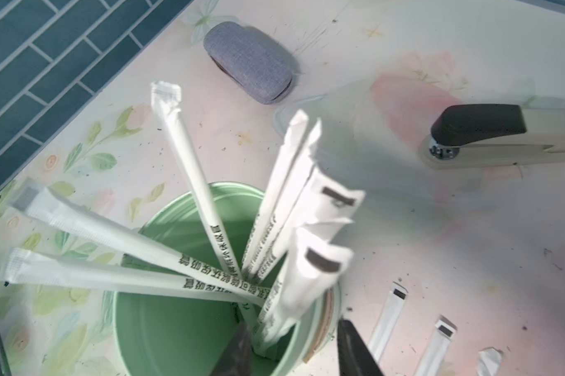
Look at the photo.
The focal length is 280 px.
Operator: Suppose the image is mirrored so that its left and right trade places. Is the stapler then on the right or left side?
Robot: Left.
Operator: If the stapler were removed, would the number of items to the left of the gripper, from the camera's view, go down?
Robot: No.
